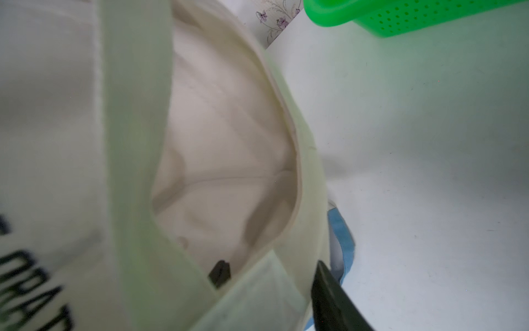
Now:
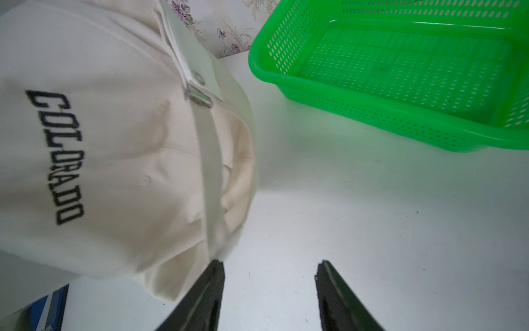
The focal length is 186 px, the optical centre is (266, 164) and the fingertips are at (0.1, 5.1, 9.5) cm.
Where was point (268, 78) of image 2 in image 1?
[338, 17]
